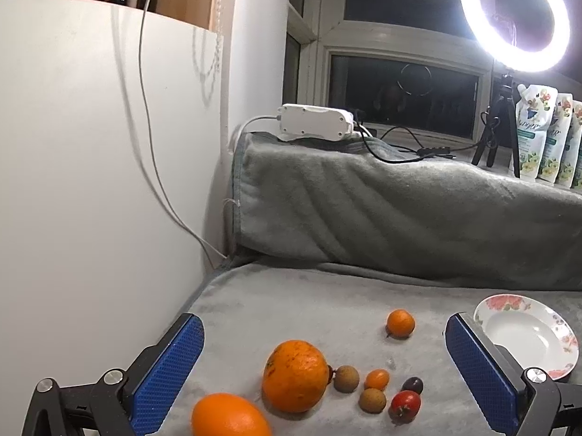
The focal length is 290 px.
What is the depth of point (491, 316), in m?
0.358
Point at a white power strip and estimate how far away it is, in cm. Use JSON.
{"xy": [315, 122], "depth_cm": 44.4}
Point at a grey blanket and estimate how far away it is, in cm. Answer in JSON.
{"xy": [312, 304], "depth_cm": 40.3}
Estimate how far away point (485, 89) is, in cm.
96.1
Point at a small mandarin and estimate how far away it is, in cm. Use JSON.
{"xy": [400, 323], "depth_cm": 34.3}
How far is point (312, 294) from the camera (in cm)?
42.4
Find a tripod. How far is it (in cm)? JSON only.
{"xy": [506, 92], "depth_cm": 42.9}
